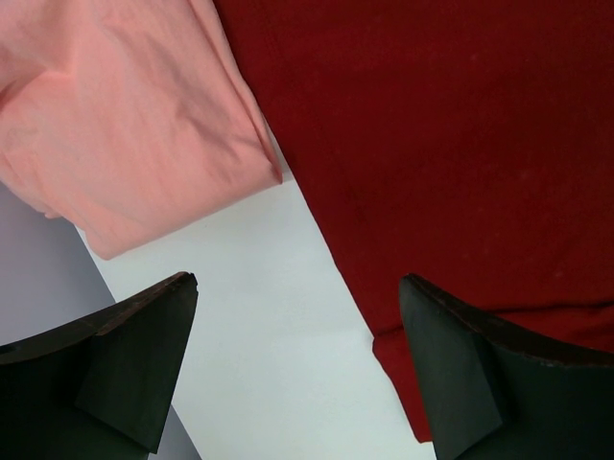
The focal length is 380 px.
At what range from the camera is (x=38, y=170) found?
0.300 metres

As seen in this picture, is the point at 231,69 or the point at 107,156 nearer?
the point at 231,69

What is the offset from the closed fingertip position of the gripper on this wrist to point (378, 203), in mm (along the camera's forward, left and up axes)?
(85, -49, 36)

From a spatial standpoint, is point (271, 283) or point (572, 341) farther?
point (271, 283)

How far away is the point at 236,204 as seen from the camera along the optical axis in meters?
0.281

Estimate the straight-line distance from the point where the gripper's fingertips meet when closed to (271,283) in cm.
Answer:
14.7

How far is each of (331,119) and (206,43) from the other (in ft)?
0.293

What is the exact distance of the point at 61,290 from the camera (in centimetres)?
37.2

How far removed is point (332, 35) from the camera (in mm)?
210

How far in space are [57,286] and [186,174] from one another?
23.0 cm

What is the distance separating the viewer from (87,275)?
1.298 feet

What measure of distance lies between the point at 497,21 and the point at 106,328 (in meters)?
0.207

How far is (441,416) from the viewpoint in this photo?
10.1cm

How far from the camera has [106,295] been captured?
0.405 metres

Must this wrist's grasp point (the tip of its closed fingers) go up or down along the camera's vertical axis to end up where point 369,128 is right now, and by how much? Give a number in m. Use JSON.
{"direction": "up", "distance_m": 0.079}

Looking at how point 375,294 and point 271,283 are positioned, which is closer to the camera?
point 375,294

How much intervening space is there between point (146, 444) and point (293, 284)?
0.602 ft

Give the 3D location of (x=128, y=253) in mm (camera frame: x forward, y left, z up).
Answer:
(349, 170, -17)

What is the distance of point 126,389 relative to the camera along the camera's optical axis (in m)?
0.095

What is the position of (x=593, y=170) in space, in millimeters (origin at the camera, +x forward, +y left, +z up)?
(183, -140, 32)

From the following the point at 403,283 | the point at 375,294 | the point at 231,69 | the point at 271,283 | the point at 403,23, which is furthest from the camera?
the point at 271,283

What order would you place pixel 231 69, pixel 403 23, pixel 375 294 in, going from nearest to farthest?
pixel 403 23, pixel 231 69, pixel 375 294

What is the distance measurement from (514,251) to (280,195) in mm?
150

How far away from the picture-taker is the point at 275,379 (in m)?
0.328

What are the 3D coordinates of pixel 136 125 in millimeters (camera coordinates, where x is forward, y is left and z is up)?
(243, 112, 72)

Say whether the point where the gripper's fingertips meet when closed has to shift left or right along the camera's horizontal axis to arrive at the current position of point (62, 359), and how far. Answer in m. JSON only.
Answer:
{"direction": "left", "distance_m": 0.041}

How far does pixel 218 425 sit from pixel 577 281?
1.138 ft
